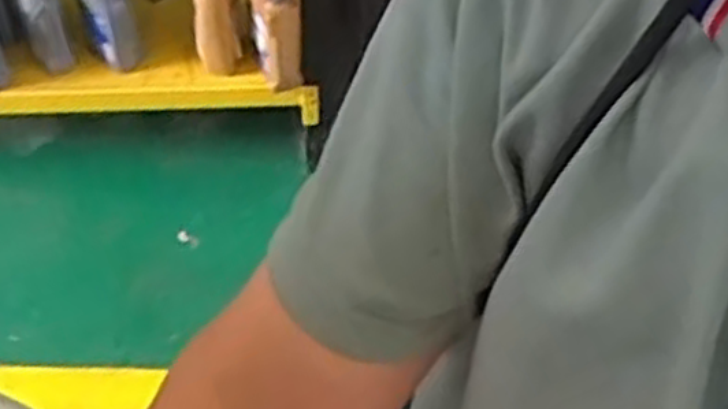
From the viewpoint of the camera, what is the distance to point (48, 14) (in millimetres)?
1718

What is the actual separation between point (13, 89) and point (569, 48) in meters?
1.609

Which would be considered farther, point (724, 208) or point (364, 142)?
point (364, 142)

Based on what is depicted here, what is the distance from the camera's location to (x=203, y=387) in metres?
0.373

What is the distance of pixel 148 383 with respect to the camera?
1.637 metres

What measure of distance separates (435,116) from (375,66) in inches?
1.64

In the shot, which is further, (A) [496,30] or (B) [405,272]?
(B) [405,272]

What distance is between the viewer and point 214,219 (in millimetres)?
1807

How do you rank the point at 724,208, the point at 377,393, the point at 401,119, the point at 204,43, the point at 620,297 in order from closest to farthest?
the point at 724,208, the point at 620,297, the point at 401,119, the point at 377,393, the point at 204,43

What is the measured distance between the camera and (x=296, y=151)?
1.838 meters

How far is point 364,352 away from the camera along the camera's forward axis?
1.201 ft

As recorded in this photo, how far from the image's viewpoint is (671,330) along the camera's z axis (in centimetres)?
25.9

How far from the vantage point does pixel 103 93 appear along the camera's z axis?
5.725 ft

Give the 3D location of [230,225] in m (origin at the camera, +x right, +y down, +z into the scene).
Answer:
(-0.243, 0.038, 1.824)

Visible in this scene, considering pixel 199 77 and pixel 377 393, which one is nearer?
pixel 377 393

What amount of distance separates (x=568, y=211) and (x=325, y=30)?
1.407 m

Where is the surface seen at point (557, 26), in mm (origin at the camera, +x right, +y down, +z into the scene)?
(54, -50, 290)

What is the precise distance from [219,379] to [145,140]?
147.1 centimetres

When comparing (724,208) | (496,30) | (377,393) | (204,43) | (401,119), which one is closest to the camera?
(724,208)

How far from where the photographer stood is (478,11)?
304 mm

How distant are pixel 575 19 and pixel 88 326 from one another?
5.492 ft

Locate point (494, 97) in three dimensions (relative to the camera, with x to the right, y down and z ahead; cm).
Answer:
(3.9, -3.2, 30.8)

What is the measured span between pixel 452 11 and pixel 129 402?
4.561 ft
